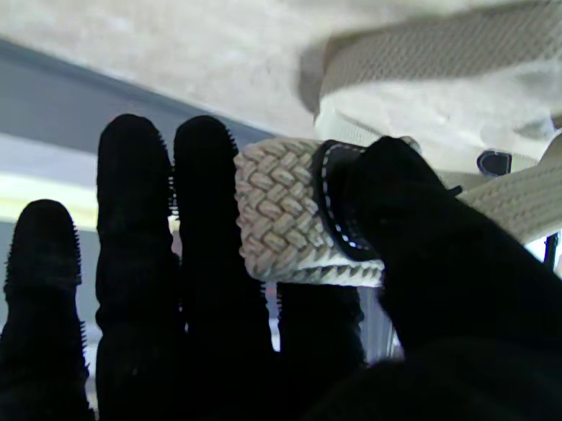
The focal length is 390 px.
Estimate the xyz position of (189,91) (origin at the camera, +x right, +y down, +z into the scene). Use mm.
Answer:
(-92, -119, 380)

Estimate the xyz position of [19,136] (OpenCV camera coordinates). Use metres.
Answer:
(-0.224, -0.064, 0.305)

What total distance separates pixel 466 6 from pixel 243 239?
0.181 metres

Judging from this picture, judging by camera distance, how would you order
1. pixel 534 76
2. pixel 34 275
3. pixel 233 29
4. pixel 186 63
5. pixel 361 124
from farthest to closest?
pixel 361 124
pixel 186 63
pixel 534 76
pixel 233 29
pixel 34 275

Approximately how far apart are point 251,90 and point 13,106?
0.690 ft

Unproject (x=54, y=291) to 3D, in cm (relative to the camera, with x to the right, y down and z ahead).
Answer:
(-5.9, 2.1, 9.5)

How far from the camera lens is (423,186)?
0.271 ft

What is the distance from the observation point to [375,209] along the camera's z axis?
0.084 m

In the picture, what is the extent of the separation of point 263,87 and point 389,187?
0.288m

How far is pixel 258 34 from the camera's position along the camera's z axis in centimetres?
25.3

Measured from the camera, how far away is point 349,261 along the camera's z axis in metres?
0.099

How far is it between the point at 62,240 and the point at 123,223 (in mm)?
21

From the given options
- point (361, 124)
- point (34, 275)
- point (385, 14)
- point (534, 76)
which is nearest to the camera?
point (34, 275)

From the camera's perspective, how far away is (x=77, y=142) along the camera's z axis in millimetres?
341

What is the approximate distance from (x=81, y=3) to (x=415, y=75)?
206 mm

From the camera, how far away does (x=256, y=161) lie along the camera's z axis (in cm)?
9.8

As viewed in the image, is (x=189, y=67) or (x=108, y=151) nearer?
(x=108, y=151)

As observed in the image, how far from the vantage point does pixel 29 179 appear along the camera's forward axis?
0.309m

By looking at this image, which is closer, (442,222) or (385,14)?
(442,222)

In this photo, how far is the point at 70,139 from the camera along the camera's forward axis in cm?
33.6

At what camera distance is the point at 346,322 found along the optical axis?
111 millimetres

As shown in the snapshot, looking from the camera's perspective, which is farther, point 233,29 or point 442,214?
point 233,29

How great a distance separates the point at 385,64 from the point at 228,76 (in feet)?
0.475
